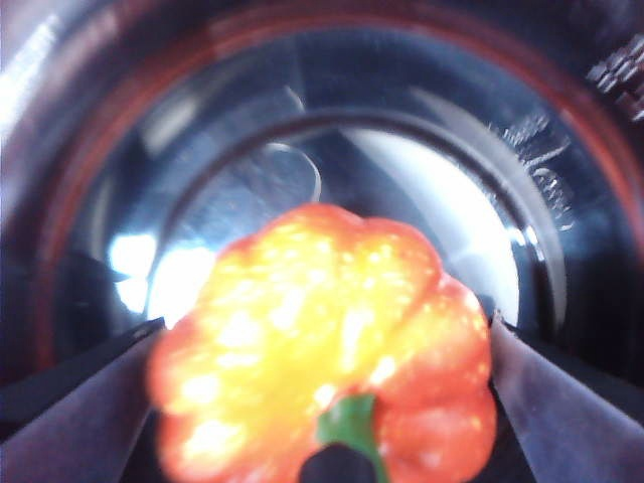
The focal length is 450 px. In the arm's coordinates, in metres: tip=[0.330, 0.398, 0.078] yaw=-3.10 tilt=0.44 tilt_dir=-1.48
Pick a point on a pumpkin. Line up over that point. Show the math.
Pumpkin: pixel (322, 343)
Going straight down, the gripper lands at: (329, 327)
Gap right in the picture ≈ -0.001 m
Gap up in the picture ≈ 0.002 m
Picture right, in the arm's axes = (cos(yaw), sin(yaw)) = (cos(-3.10), sin(-3.10)) = (-0.999, -0.042)
Picture up, in the arm's axes = (-sin(yaw), cos(yaw)) = (0.042, -0.999)
Move = gap right * picture right + gap up * picture up = -0.001 * (-0.999, -0.042) + 0.002 * (0.042, -0.999) = (0.001, -0.002) m
Goal = tip + move = (0.330, 0.398) + (0.001, -0.002) = (0.331, 0.396) m
Distance to move = sqrt(0.001^2 + (-0.002)^2) = 0.002 m
Lined up before moving (within 0.02 m)? 0.002 < 0.02, so yes
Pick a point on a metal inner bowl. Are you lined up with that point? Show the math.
Metal inner bowl: pixel (303, 151)
Going straight down, the gripper lands at: (329, 327)
Gap right in the picture ≈ -0.011 m
Gap up in the picture ≈ 0.057 m
Picture right, in the arm's axes = (cos(yaw), sin(yaw)) = (cos(-3.10), sin(-3.10)) = (-0.999, -0.042)
Picture up, in the arm's axes = (-sin(yaw), cos(yaw)) = (0.042, -0.999)
Move = gap right * picture right + gap up * picture up = -0.011 * (-0.999, -0.042) + 0.057 * (0.042, -0.999) = (0.013, -0.056) m
Goal = tip + move = (0.330, 0.398) + (0.013, -0.056) = (0.343, 0.342) m
Distance to move = sqrt(0.013^2 + (-0.056)^2) = 0.057 m
Lined up (within 0.02 m)? 0.057 >= 0.02, so no
